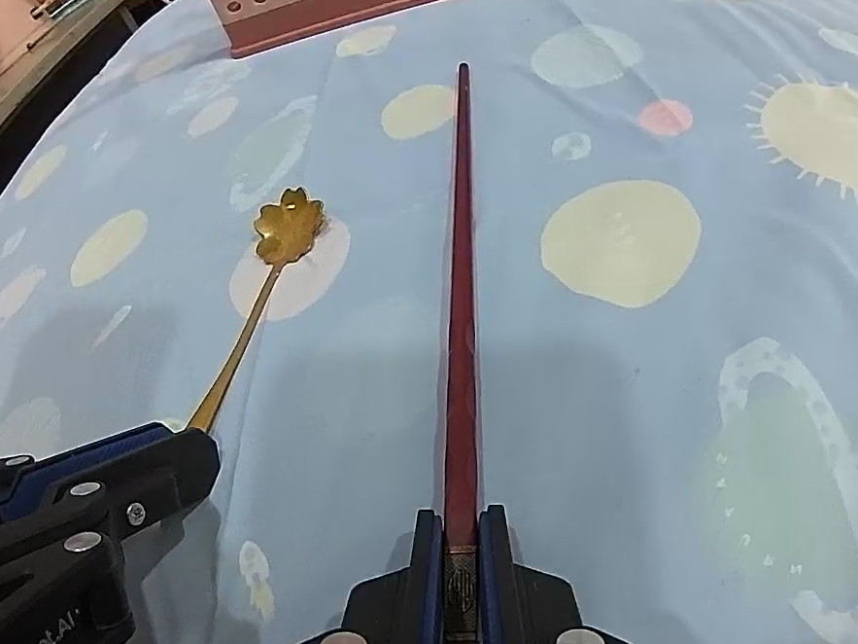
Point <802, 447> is 0 mm above the tabletop.
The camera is 123 mm above the tabletop.
